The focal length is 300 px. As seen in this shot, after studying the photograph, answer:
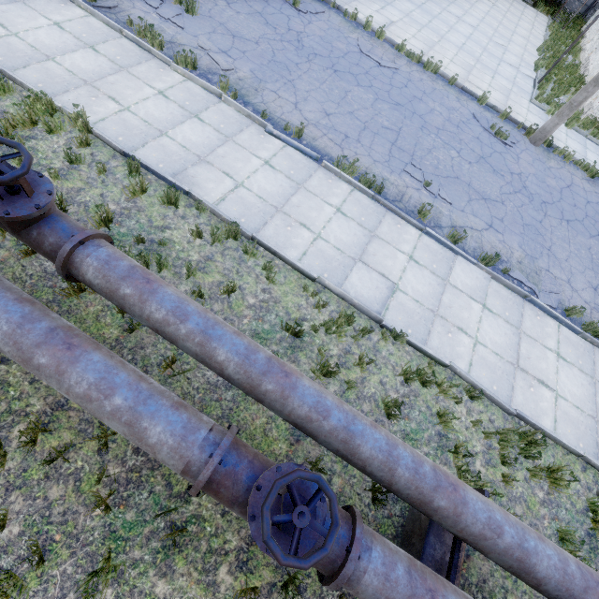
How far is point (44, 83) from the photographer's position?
6.17 metres

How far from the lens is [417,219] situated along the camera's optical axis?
7590mm

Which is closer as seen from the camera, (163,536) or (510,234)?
(163,536)

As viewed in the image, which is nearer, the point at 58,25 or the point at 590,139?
the point at 58,25

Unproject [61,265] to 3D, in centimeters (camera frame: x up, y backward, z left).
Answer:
(39, -346, 275)

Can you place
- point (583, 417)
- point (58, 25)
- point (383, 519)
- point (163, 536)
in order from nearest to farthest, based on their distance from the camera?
point (163, 536) < point (383, 519) < point (583, 417) < point (58, 25)

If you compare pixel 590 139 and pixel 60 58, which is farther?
pixel 590 139

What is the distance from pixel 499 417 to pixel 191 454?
18.2 feet

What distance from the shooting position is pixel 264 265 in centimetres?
545

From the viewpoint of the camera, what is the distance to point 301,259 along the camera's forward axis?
5992 millimetres

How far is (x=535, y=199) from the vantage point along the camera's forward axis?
973 centimetres

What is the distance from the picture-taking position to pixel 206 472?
284 centimetres

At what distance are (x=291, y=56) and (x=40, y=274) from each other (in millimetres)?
9564

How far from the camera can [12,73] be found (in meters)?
5.88

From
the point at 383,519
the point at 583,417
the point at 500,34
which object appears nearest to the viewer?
the point at 383,519

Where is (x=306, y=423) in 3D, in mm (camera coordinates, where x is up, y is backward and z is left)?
(-1433, -3461, -81)

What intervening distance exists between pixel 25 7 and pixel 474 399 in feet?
43.0

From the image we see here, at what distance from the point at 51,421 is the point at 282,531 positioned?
10.7 feet

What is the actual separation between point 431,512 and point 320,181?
658 centimetres

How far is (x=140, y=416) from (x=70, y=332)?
1193 mm

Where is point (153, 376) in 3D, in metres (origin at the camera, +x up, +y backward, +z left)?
(-1.11, -4.30, 2.09)

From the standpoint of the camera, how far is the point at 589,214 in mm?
10312

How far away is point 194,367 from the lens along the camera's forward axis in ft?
14.8
